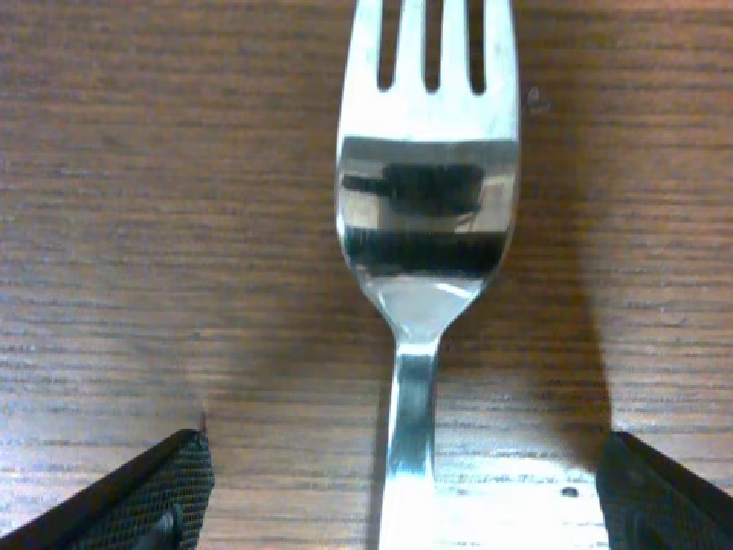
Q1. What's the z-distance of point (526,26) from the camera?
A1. Maybe 0.081 meters.

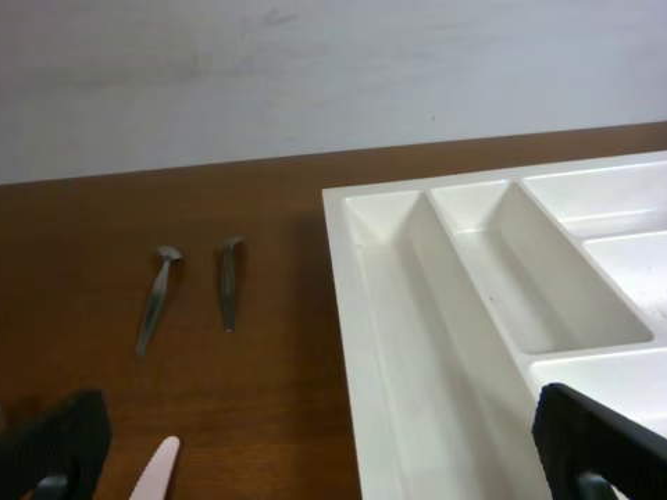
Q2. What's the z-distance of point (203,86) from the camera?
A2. Maybe 0.556 meters.

